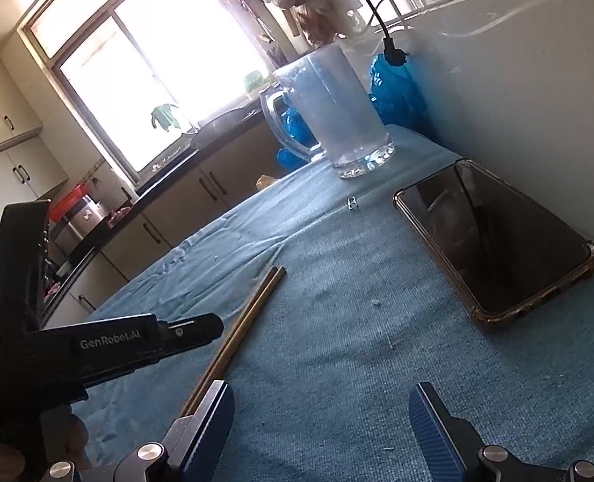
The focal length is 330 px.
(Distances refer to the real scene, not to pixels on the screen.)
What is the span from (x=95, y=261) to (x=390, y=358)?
1701 millimetres

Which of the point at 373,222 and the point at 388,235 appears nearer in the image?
the point at 388,235

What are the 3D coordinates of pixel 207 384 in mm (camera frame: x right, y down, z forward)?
(-66, 99, 212)

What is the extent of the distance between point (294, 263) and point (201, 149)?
1.277 meters

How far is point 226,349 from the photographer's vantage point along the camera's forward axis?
0.229 metres

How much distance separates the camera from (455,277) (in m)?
0.165

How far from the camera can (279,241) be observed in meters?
0.333

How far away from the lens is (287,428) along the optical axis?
152 mm

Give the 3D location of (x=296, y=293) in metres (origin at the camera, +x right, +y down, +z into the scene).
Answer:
(-0.001, 0.040, 0.246)

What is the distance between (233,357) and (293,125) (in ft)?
1.896

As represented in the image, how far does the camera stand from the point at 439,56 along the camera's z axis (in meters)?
0.391

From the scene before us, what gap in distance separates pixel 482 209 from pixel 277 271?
0.557ft

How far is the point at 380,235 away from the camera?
248 millimetres

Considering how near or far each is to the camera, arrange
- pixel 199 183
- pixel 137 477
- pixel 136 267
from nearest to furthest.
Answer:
pixel 137 477 → pixel 199 183 → pixel 136 267

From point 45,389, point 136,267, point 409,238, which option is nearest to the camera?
point 45,389

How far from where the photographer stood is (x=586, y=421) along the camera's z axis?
72mm

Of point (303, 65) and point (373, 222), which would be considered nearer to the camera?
point (373, 222)

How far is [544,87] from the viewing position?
222 mm

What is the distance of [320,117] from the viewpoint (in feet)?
1.157

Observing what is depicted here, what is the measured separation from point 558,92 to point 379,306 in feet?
0.849

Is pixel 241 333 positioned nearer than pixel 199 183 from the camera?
Yes

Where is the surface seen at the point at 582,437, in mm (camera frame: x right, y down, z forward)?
(104, 65, 68)

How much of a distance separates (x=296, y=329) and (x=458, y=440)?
0.152 m
